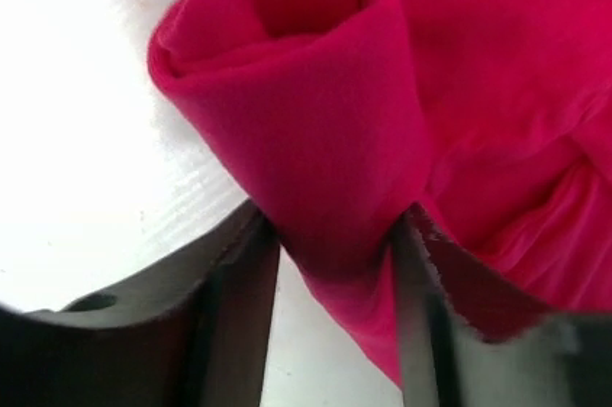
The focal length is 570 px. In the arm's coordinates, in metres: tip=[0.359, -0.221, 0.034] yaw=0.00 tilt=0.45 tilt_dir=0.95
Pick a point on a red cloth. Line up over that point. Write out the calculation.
Red cloth: at (550, 36)
Where the gripper would land: (336, 201)
Error right in the picture ≈ 0.066 m
Error up in the picture ≈ 0.035 m
Picture right, in the arm's axes = (cos(yaw), sin(yaw)) = (cos(0.00), sin(0.00)) = (1.000, 0.000)
Picture up, in the arm's axes = (-sin(yaw), cos(yaw)) = (0.000, 1.000)
Move = error right * picture right + error up * picture up = 0.066 * (1.000, 0.000) + 0.035 * (0.000, 1.000) = (0.066, 0.035) m
Goal = tip + move = (0.359, -0.221) + (0.066, 0.035) = (0.425, -0.186) m
Length of the move = sqrt(0.066^2 + 0.035^2) = 0.075 m
Lined up before the move (within 0.02 m)? 0.075 >= 0.02, so no
